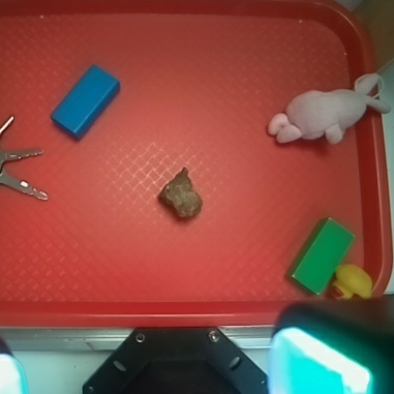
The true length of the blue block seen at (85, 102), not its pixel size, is 0.06 m.
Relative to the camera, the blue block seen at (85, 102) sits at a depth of 0.29 m.
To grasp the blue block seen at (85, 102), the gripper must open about 0.03 m.
